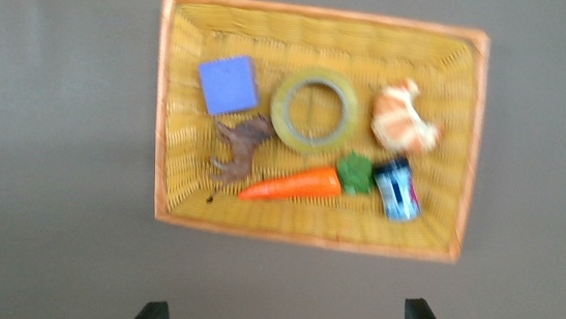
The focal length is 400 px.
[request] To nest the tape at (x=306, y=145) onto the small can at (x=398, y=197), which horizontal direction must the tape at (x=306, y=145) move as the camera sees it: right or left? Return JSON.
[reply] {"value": "right"}
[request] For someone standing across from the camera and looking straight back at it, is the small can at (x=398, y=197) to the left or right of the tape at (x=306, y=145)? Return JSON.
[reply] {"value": "left"}
